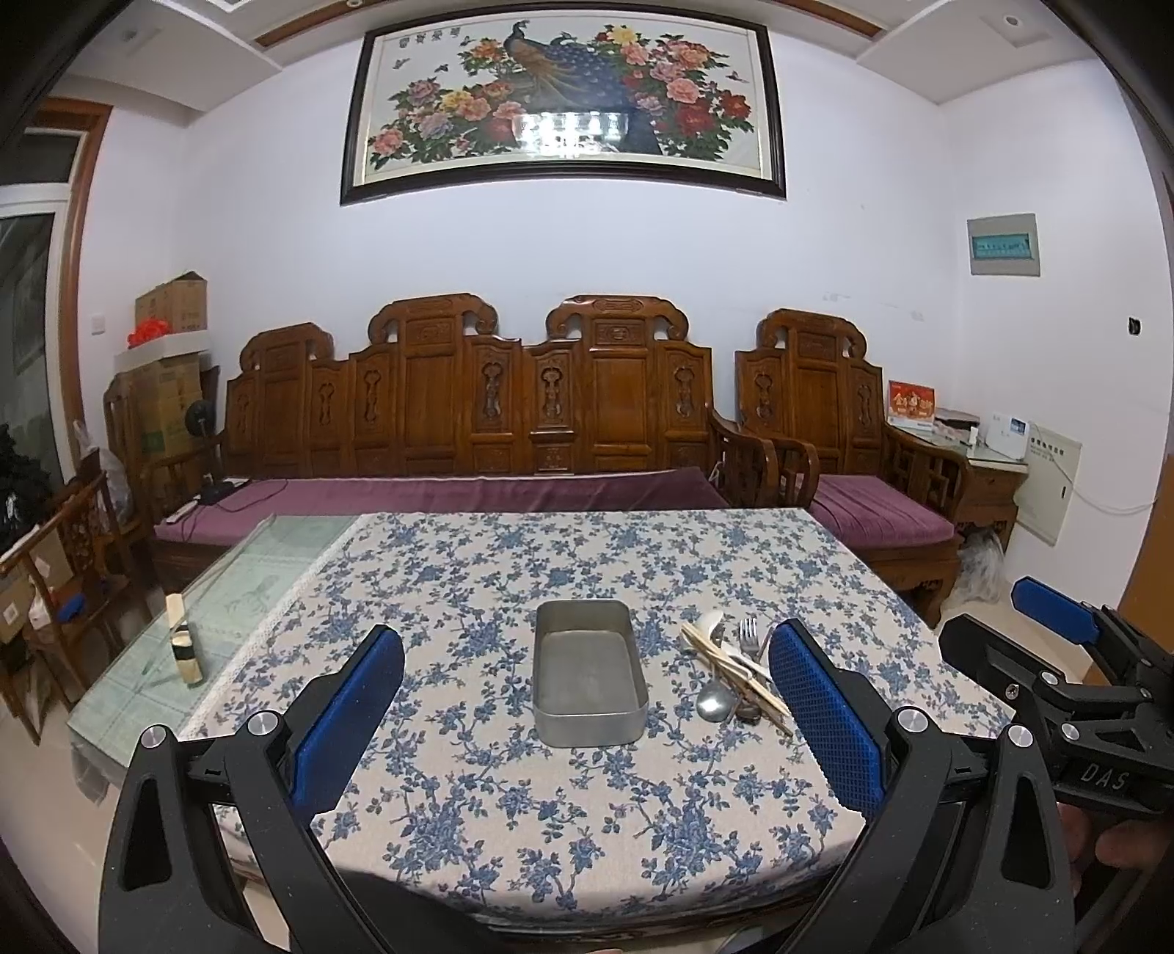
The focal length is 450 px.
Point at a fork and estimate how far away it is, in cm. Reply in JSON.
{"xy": [749, 637], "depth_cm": 60.0}
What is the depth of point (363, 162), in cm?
130.7
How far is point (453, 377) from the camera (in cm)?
159.1
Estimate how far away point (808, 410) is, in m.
1.629
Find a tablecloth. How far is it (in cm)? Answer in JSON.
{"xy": [456, 588], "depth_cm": 72.0}
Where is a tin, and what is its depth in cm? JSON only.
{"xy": [589, 672], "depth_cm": 54.2}
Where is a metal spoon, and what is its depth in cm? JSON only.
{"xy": [714, 703], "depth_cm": 48.5}
